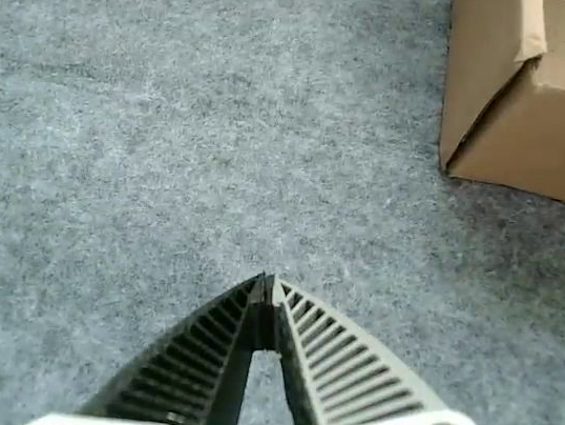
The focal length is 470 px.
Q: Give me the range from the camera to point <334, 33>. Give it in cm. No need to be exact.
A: about 20 cm
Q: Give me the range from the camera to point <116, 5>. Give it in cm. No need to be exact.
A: about 20 cm
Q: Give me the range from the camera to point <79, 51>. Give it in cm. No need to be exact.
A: about 19 cm
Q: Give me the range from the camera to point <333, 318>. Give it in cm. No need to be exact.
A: about 11 cm
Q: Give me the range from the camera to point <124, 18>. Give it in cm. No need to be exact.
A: about 20 cm
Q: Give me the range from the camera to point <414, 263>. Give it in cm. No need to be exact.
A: about 16 cm
